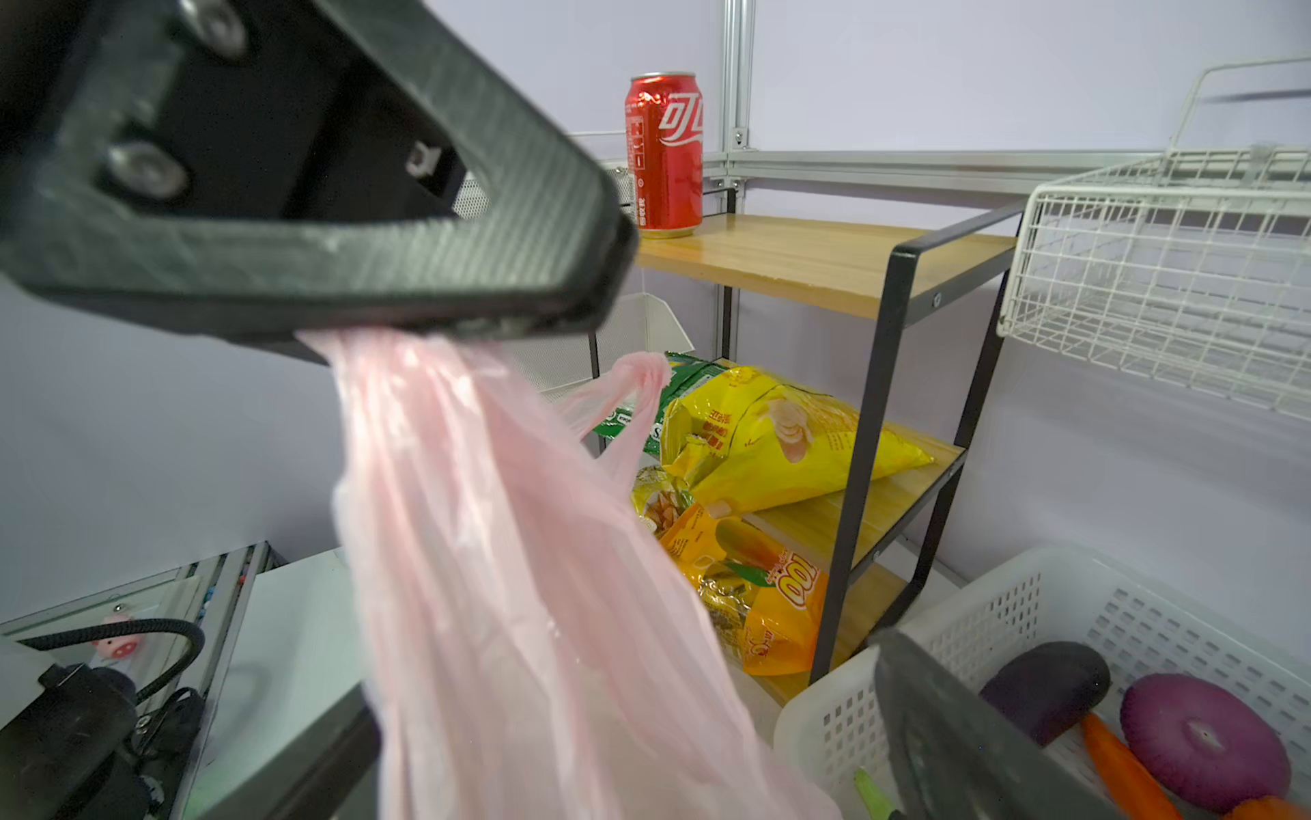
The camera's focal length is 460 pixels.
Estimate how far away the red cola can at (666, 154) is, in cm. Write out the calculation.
Physical size ≈ 6.2 cm
Opposite edges: (627, 156), (703, 154)
Size in pixels = √((703 − 627)² + (156 − 154)²) = 76 px
Distance = focal length × physical size ÷ size in pixels = 460 × 6.2 ÷ 76 = 37.5 cm
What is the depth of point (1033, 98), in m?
0.376
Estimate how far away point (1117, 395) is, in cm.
37.6
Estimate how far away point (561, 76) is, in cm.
56.5
